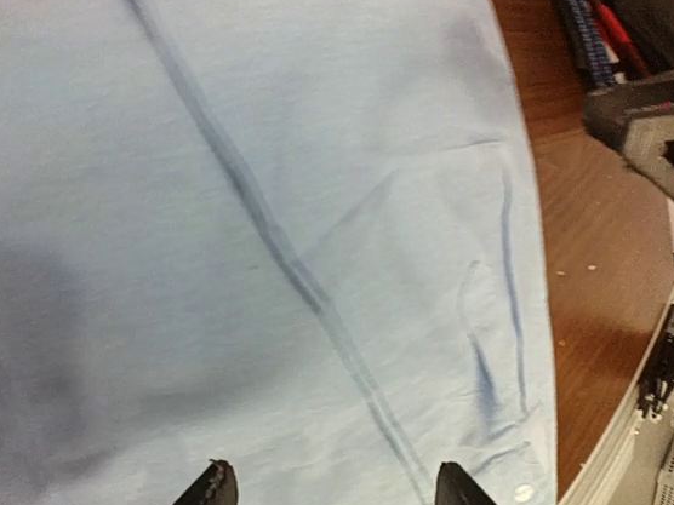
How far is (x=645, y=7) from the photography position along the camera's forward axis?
9.62 inches

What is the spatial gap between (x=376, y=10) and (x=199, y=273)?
0.137m

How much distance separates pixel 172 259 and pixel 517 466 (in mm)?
232

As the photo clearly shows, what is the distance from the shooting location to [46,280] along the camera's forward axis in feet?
0.311

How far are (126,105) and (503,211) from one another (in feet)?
0.611

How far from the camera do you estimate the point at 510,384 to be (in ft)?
0.684

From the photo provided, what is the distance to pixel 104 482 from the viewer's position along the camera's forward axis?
9.9cm

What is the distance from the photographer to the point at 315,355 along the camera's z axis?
141 millimetres

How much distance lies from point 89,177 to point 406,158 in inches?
4.80

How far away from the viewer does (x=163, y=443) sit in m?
0.111

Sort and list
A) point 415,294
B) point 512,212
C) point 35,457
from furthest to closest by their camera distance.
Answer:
point 512,212
point 415,294
point 35,457

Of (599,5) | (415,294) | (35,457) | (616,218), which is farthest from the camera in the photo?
(616,218)

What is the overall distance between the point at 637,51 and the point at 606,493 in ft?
1.500

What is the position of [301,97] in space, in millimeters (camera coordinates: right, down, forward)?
(-13, -57, 141)

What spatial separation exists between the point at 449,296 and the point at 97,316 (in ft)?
0.469

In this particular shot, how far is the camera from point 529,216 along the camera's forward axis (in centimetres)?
22.4

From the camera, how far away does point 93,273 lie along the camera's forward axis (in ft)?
0.337

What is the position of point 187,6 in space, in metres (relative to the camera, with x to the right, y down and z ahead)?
(-0.051, -0.086, 0.117)

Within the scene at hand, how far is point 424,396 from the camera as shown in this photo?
17.1 centimetres

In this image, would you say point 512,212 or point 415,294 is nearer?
point 415,294

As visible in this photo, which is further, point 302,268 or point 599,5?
point 599,5

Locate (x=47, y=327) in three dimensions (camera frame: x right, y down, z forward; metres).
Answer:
(-0.082, 0.020, 0.094)

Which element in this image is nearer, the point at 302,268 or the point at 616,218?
the point at 302,268
